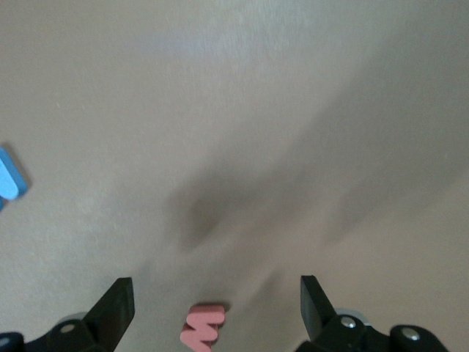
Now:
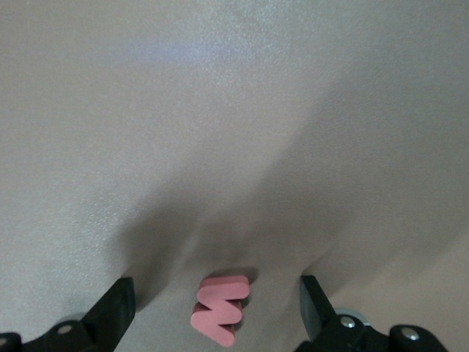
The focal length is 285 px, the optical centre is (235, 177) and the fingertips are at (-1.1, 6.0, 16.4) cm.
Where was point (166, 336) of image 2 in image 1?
[160, 346]
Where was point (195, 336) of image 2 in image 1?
[181, 347]
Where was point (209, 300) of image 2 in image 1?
[194, 322]
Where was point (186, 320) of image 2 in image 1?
[176, 336]
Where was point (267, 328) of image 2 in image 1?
[235, 345]
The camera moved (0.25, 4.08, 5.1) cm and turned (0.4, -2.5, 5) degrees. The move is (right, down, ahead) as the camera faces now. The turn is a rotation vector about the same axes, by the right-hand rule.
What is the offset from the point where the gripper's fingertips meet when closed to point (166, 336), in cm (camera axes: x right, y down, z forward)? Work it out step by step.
In image 1: (160, 346)
Lens distortion: small
Corrected for the turn = (160, 346) rotated by (-0.4, 2.5, -5) degrees = (188, 352)
Parallax in x = 188 - 166 = 22 px
Pixels from centre = 188 - 235 = -47 px
Depth = (focal length × move right - pixels from centre × move ahead) / parallax = (285 × 0.25 - (-47) × 5.1) / 22 = (71.25 - (-239.7)) / 22 = 310.95 / 22 = 14.1 cm
Right of the camera ≈ -3.5 cm
Down from the camera ≈ 8.0 cm
Offset = (right, down, depth) - fingertips = (-3.5, 8.0, 14.1) - (-1.1, 6.0, 16.4) = (-2.4, 2.0, -2.3) cm
If I closed now, would that point be between the fingertips? maybe
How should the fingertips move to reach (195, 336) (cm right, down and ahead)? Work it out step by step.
In image 1: (181, 347)
Lens distortion: small, but there's too little parallax to triangulate reliably
Depth by eye ≈ 15.0 cm
Right of the camera ≈ -2.2 cm
Down from the camera ≈ 8.5 cm
Offset = (right, down, depth) - fingertips = (-2.2, 8.5, 15.0) - (-1.1, 6.0, 16.4) = (-1.1, 2.5, -1.4) cm
If I closed now, would that point be between the fingertips? no
